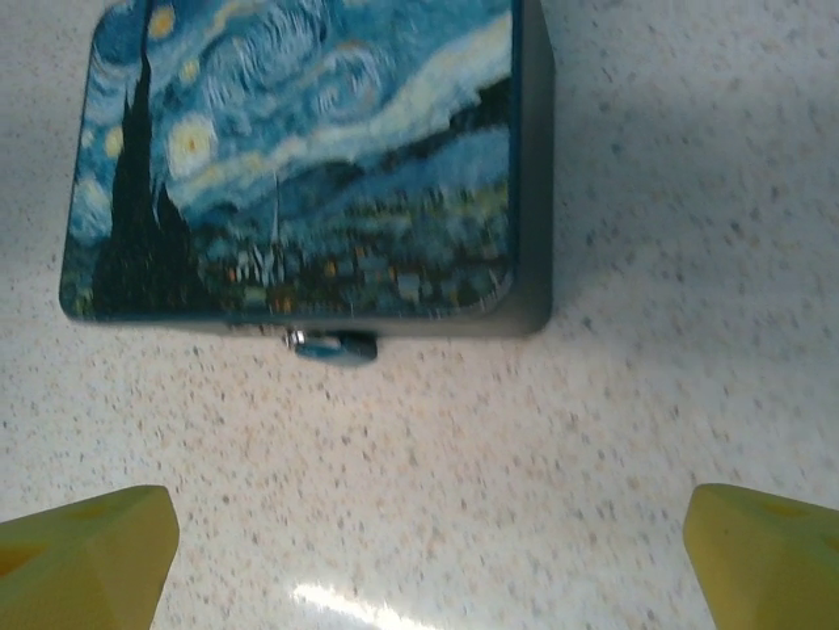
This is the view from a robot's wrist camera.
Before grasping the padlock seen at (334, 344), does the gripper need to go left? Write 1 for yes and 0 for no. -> 1
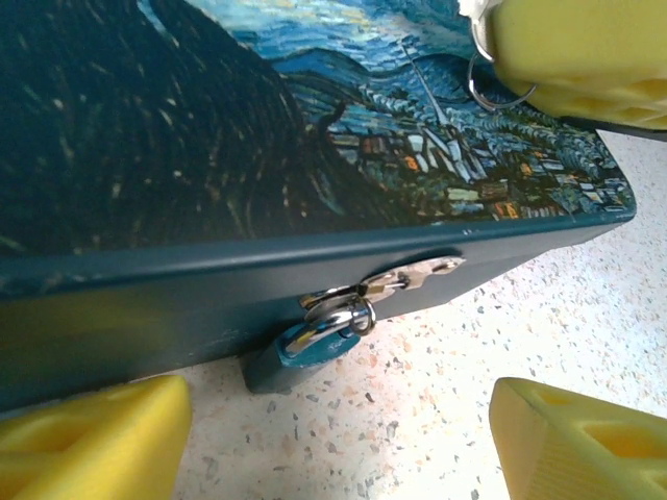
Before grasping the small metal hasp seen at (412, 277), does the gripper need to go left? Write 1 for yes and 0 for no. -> 0
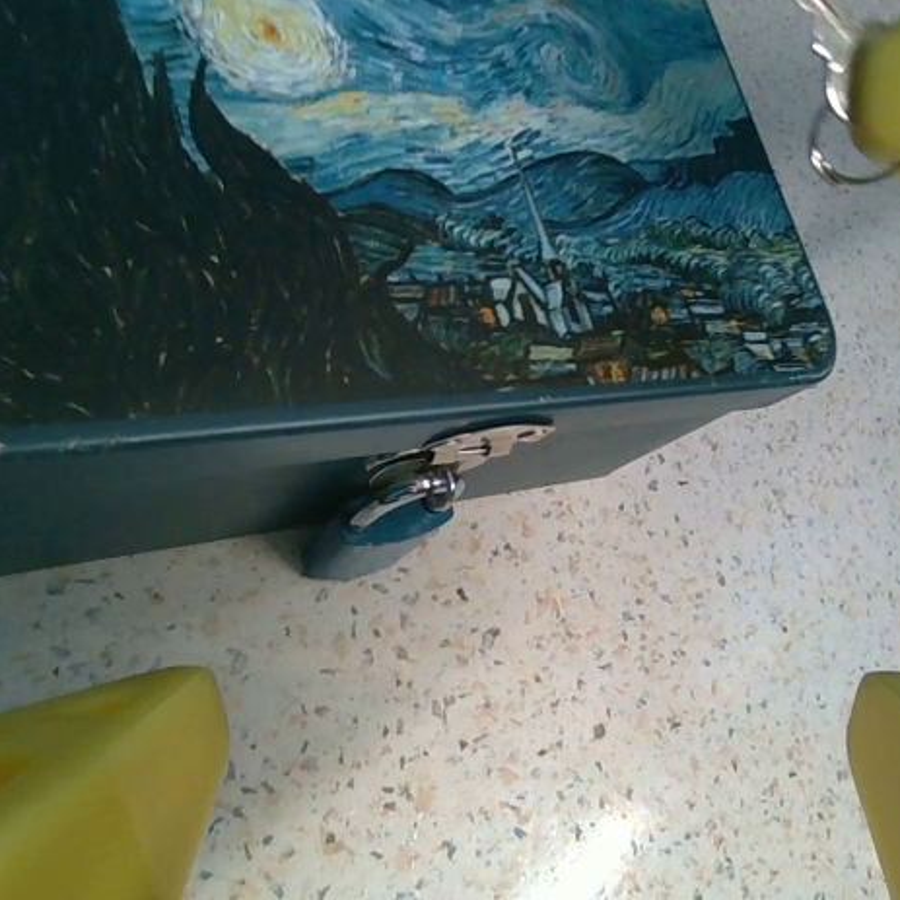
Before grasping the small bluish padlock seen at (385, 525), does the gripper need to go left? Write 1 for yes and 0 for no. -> 1
